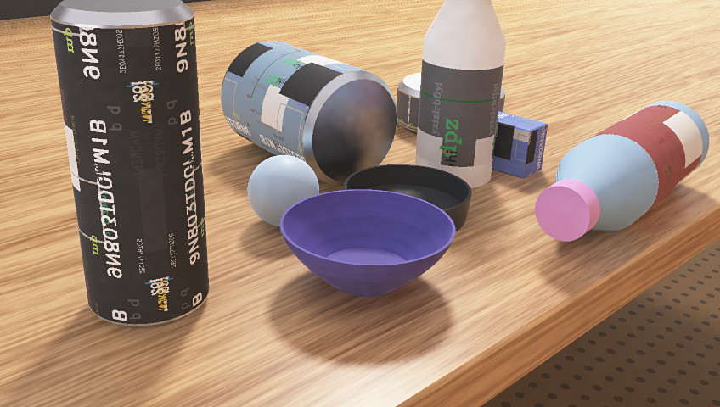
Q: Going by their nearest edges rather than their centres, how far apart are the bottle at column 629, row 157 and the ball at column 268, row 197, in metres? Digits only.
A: 0.117
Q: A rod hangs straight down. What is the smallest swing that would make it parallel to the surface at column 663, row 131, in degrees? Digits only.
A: 61
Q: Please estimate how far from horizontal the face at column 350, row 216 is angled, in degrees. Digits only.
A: 52
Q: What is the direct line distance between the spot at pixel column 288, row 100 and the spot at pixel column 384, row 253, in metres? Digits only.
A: 0.129
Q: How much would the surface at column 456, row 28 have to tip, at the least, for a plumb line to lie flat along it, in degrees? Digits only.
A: 26
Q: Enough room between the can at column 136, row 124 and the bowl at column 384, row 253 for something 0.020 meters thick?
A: yes
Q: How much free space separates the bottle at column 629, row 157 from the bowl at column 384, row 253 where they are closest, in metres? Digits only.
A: 0.054
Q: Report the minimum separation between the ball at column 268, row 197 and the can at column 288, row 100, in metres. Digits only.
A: 0.020
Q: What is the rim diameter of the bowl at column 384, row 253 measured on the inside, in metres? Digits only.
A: 0.081
